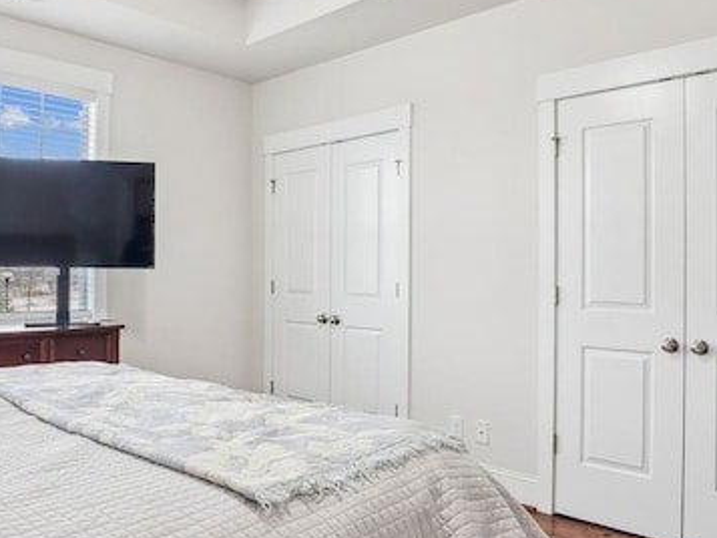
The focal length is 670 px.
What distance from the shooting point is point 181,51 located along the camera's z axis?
14.0 feet

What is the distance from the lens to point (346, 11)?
3.68 meters

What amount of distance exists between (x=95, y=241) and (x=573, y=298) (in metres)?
2.60

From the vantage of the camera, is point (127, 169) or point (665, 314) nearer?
point (665, 314)

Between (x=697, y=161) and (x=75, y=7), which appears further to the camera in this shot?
(x=75, y=7)

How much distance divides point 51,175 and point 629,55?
299cm

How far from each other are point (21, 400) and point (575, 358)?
254 cm

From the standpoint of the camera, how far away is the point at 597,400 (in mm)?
3241

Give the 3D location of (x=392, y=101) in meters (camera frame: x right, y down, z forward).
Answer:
(0.20, -1.01, 4.14)

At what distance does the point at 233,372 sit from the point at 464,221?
2.08m

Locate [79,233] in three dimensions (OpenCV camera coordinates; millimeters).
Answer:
(-1573, -194, 3665)

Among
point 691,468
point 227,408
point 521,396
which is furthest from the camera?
point 521,396

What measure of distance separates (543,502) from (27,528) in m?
2.99

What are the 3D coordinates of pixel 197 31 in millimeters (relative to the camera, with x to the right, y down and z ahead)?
(-947, -1380, 3944)

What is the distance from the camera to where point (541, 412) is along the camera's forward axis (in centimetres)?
341

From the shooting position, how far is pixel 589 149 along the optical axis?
131 inches

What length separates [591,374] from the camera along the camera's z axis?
129 inches

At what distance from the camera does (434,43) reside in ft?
12.9

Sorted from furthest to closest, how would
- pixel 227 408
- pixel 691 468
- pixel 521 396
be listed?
1. pixel 521 396
2. pixel 691 468
3. pixel 227 408

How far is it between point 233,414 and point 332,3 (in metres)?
2.73

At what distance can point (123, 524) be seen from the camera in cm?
91

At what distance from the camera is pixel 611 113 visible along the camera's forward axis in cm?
326
